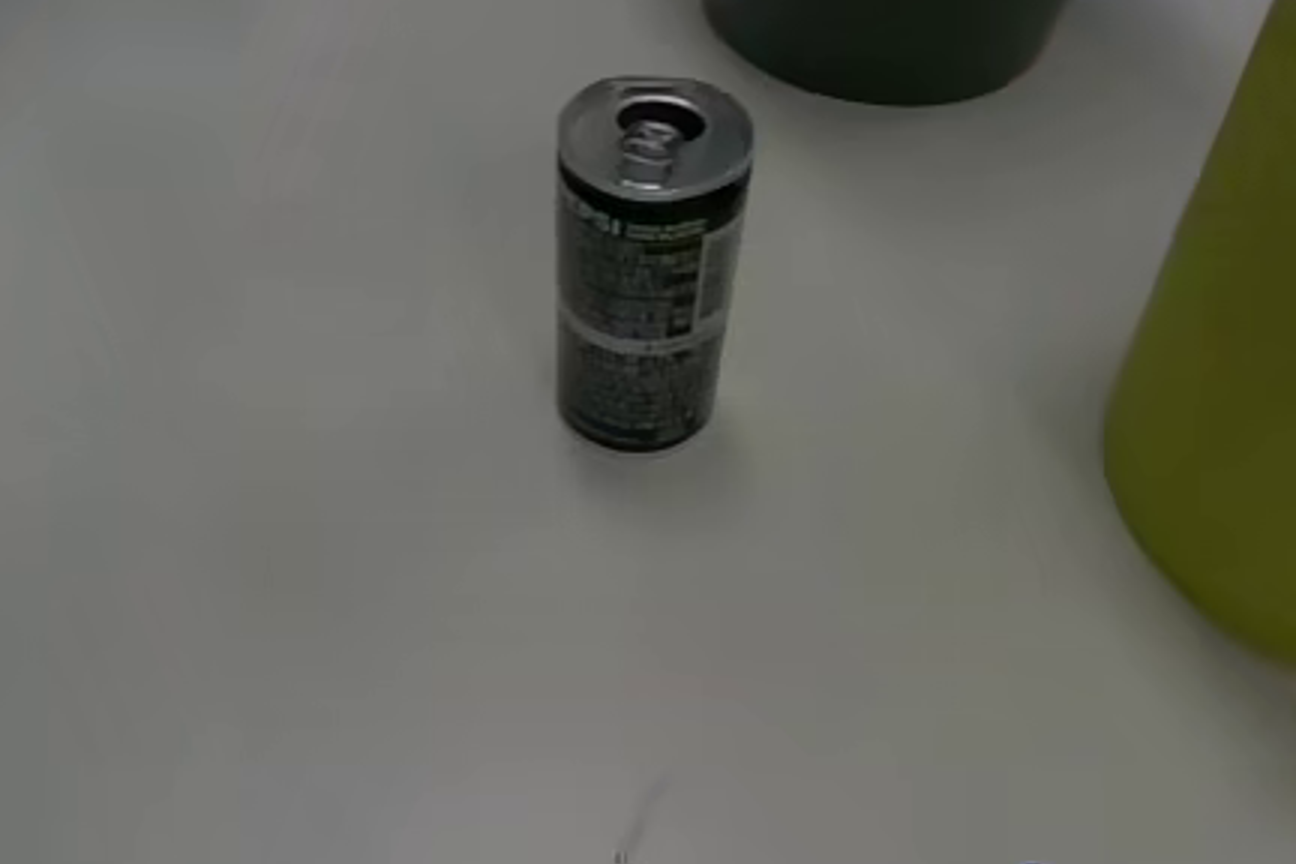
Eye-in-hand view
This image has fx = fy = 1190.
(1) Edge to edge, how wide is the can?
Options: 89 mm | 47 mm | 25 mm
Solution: 47 mm
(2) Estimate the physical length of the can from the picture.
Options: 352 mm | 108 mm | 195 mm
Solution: 108 mm
